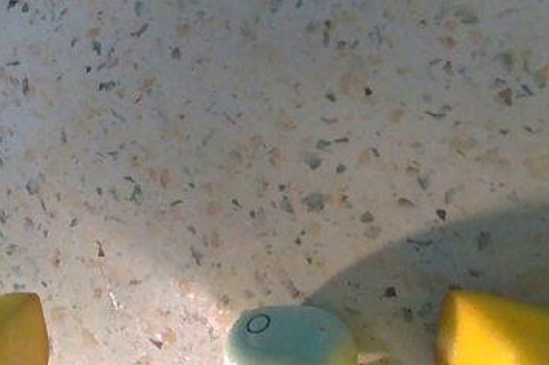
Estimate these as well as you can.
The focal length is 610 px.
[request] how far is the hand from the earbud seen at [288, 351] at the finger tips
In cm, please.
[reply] 0.9 centimeters
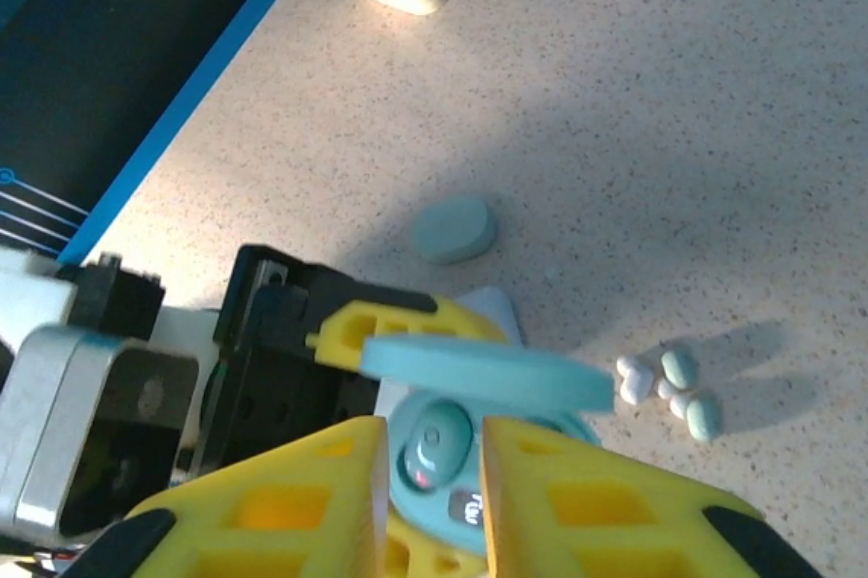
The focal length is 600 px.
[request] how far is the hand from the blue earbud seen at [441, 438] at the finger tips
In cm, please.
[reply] 6.1 centimeters
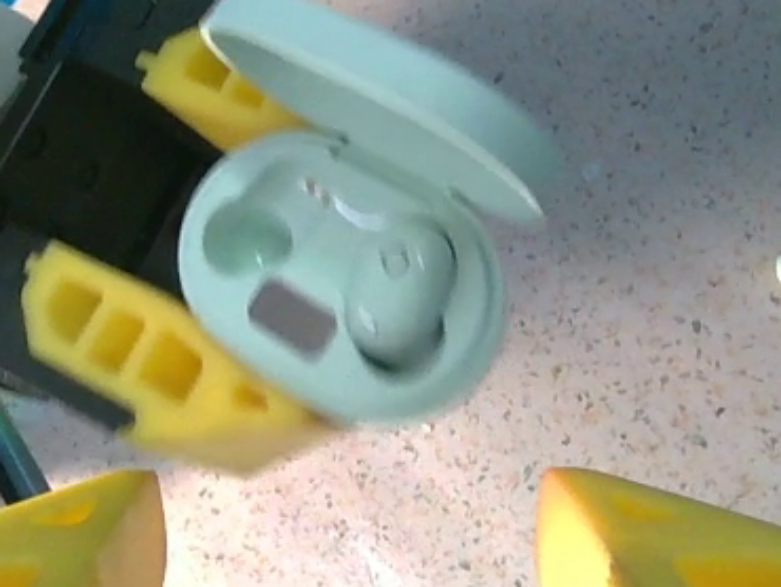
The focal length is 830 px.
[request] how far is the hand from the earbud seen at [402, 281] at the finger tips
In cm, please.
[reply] 4.2 centimeters
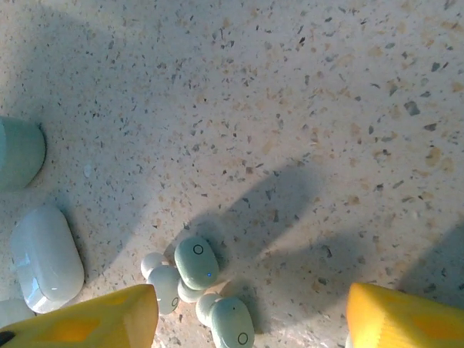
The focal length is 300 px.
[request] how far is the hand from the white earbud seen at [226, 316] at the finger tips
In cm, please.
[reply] 2.2 centimeters
